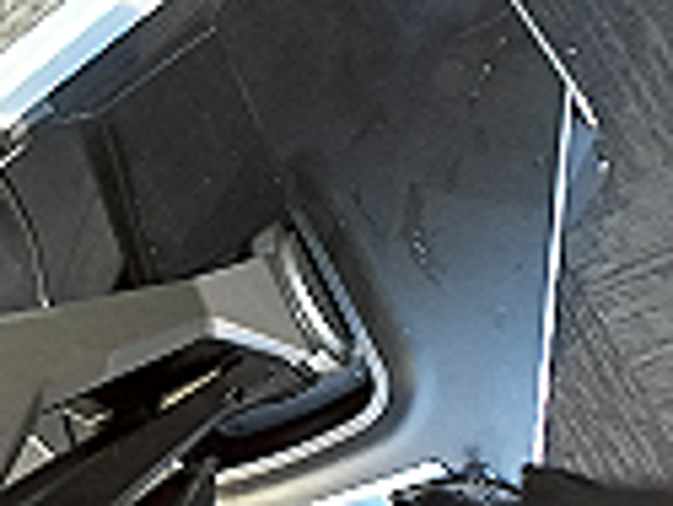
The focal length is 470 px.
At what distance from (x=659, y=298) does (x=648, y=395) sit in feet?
0.410

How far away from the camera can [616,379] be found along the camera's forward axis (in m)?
0.645

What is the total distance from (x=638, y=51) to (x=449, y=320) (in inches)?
19.15

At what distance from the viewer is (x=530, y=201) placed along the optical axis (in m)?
0.379

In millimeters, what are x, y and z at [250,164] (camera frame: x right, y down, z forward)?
(-87, -90, 468)

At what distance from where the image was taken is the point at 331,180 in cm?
41.6

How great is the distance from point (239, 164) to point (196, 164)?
0.052 meters

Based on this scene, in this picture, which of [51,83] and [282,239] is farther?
[51,83]

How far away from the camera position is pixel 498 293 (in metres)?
0.381

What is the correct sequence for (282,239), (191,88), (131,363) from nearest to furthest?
(131,363) < (282,239) < (191,88)

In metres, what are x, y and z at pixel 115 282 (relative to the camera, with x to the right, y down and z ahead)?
(-0.227, 0.030, 0.463)

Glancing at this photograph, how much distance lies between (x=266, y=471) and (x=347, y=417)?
0.300ft

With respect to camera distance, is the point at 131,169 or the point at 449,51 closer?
the point at 449,51

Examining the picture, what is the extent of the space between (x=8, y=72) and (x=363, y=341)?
74.3 cm

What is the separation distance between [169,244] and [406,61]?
289 millimetres

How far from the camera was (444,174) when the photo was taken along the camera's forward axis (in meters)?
0.395

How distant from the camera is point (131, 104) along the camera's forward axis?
1.734ft

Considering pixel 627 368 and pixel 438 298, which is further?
pixel 627 368

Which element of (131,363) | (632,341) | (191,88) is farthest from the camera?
(632,341)

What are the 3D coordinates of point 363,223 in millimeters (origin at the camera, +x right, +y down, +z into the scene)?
(22, -25, 406)

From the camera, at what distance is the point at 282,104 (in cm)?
43.3

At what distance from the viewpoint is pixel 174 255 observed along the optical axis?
0.476 m

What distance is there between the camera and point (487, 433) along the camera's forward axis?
0.377 meters
